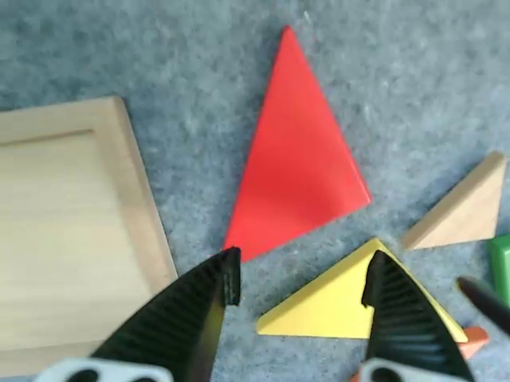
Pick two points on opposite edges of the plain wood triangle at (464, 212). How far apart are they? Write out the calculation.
Physical size: about 2.4 cm
Endpoints: (447, 194), (488, 238)
Size in the image = sqrt((488 - 447)^2 + (238 - 194)^2) = 60 px
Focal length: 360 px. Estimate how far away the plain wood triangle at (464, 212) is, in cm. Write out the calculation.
Depth = focal length * physical size / size in the image = 360 * 2.4 / 60 = 14.4 cm
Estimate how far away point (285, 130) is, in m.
0.126
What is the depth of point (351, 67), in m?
0.122
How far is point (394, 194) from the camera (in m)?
0.142
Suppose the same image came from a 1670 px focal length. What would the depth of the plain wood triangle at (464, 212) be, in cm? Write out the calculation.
Depth = focal length * physical size / size in the image = 1670 * 2.4 / 60 = 66.8 cm
